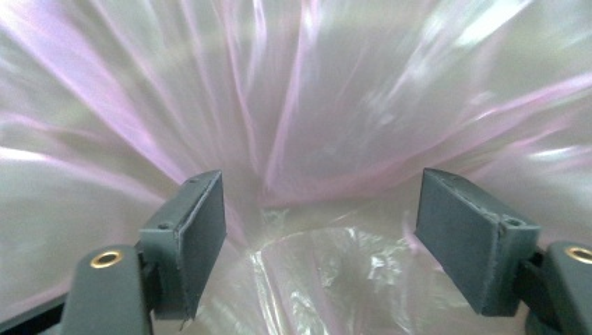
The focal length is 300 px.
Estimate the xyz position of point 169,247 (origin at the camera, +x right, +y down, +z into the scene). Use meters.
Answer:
(-0.027, 0.017, 0.065)

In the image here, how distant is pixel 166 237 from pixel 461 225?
7.2 centimetres

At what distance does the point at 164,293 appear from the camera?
68 millimetres

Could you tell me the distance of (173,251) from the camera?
0.215 feet

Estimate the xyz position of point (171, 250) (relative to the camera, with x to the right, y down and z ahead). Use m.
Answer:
(-0.027, 0.018, 0.065)

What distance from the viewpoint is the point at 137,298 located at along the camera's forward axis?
0.052 metres

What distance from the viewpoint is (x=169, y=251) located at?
65mm

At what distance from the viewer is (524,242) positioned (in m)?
0.064

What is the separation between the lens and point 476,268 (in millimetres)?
73

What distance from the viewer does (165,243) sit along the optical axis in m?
0.065

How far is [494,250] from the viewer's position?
0.067 metres

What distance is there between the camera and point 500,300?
6.9 cm

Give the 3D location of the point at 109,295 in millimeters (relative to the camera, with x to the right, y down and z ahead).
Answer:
(-32, 22, 52)
